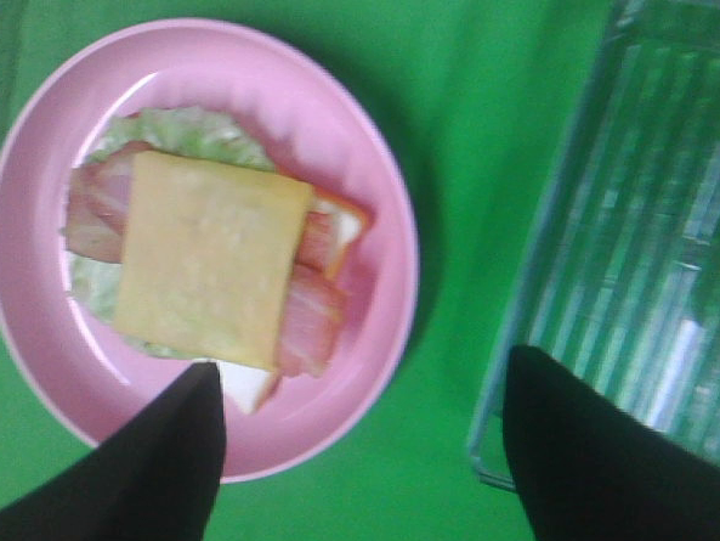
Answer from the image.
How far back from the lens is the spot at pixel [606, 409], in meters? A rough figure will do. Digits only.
0.09

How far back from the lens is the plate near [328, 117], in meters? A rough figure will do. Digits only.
0.27

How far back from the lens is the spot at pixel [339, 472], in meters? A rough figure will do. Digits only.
0.31

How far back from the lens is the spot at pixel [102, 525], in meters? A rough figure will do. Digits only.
0.07

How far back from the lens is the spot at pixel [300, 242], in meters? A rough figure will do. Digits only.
0.26

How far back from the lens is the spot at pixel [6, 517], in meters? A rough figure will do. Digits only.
0.07

